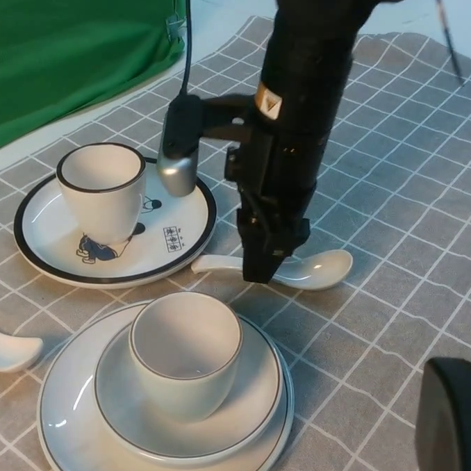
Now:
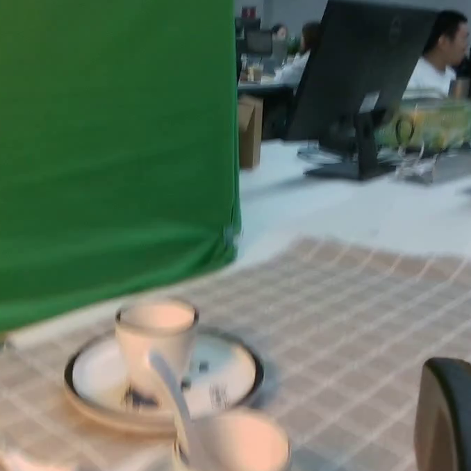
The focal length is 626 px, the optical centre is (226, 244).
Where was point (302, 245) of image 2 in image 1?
[255, 32]
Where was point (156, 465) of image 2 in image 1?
[115, 341]
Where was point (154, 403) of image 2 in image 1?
[110, 253]
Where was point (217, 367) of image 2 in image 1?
[170, 205]
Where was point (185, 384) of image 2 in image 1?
[138, 231]
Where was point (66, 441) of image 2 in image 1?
[27, 300]
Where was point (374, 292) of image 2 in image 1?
hidden
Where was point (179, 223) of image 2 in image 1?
[116, 25]
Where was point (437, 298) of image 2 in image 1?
[396, 93]
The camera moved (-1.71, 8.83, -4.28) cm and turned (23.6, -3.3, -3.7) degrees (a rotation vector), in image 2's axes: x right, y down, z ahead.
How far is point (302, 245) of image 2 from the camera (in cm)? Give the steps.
Match in image 1: (255, 32)
Lens distortion: small
Without the rotation = (255, 32) rotated by (-23.6, 3.3, 3.7) degrees = (294, 300)
Disparity in y = 300 - 245 = 55 px
Pixels from centre = 300 - 244 = 56 px
Depth = (focal length × move down - pixels from centre × move ahead) / disparity = (626 × 8.83 - 56 × (-4.28)) / 55 = (5527.58 - (-239.68)) / 55 = 5767.26 / 55 = 104.9 cm
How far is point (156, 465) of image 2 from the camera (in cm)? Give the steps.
Match in image 1: (115, 341)
Lens distortion: small
Without the rotation = (115, 341) rotated by (-23.6, 3.3, 3.7) degrees = (121, 631)
Disparity in y = 631 - 465 = 166 px
Pixels from centre = 631 - 244 = 387 px
Depth = (focal length × move down - pixels from centre × move ahead) / disparity = (626 × 8.83 - 387 × (-4.28)) / 166 = (5527.58 - (-1656.36)) / 166 = 7183.94 / 166 = 43.3 cm
